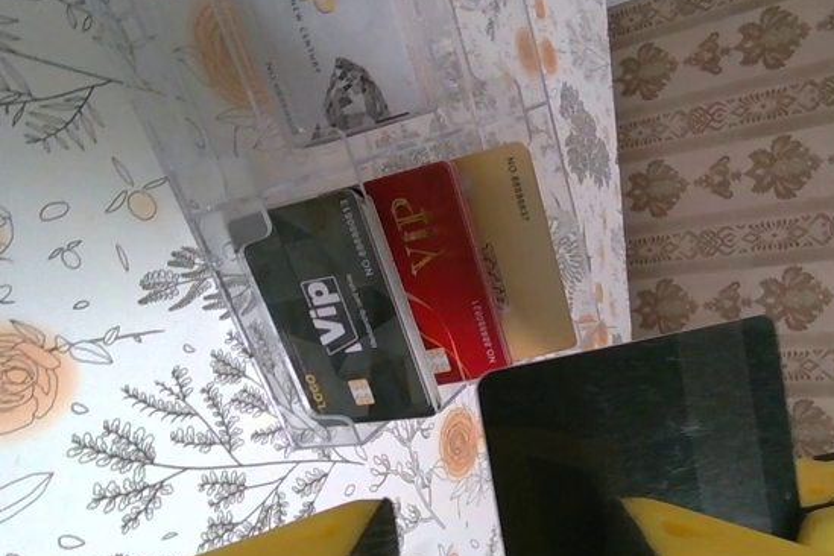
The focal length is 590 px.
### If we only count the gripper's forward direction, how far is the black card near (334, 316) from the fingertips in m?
approx. 0.124 m

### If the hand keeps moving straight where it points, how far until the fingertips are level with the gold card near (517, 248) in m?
approx. 0.148 m

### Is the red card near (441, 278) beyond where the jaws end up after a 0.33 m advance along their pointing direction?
no

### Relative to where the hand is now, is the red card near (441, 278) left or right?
left

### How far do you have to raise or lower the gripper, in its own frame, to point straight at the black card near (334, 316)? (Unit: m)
0.025 m down

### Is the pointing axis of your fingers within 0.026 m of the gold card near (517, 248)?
yes

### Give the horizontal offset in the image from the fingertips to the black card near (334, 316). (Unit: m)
0.060 m left

